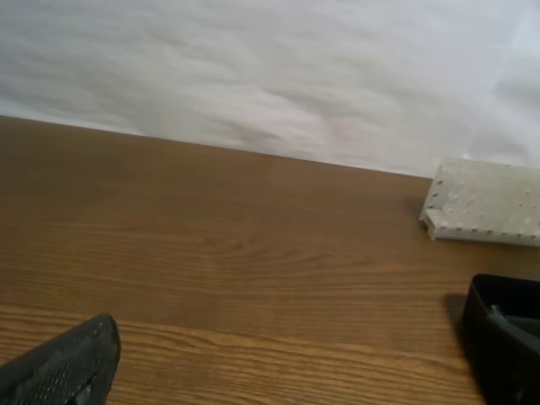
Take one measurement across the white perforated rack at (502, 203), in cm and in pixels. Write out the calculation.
Actual size ≈ 10.4 cm
Opposite edges: (499, 242), (506, 164)
Apparent size = √((506 − 499)² + (242 − 164)²) = 78 px
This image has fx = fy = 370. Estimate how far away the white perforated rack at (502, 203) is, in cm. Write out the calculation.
Depth = focal length × actual size ÷ apparent size = 370 × 10.4 ÷ 78 = 49.3 cm
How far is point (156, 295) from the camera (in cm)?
33.1
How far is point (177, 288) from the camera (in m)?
0.341
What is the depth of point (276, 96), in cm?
59.1
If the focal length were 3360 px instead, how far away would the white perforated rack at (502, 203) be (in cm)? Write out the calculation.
Depth = focal length × actual size ÷ apparent size = 3360 × 10.4 ÷ 78 = 448.0 cm
